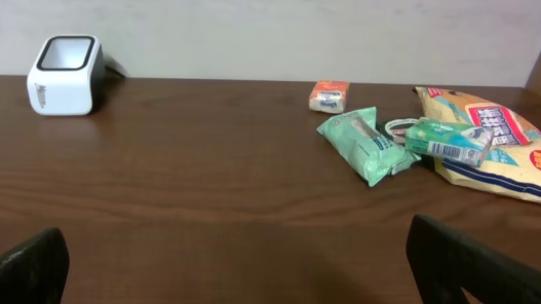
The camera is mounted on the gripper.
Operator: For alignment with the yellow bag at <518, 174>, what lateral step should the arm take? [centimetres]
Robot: right 30.1
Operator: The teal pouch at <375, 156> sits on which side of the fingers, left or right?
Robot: right
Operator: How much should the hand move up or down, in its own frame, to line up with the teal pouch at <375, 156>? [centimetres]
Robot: down 10.6
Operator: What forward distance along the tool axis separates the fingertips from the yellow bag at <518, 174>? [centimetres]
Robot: 22.6
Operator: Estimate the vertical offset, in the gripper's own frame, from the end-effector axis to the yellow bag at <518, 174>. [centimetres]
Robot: down 11.3
